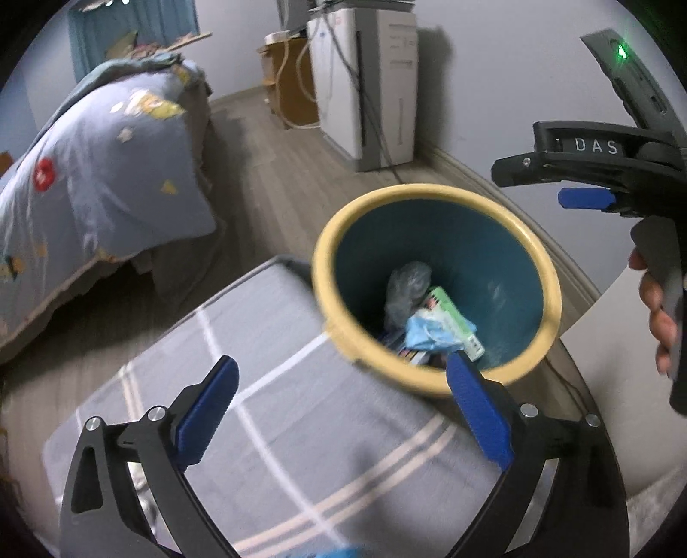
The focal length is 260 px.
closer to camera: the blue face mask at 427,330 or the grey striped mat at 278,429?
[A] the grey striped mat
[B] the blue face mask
A
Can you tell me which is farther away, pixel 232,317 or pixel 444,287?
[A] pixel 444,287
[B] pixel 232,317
A
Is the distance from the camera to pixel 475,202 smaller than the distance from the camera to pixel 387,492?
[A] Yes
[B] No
B
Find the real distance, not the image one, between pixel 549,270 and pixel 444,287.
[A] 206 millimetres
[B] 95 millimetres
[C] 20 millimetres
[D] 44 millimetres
A
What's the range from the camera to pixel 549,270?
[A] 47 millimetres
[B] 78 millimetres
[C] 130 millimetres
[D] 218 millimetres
D
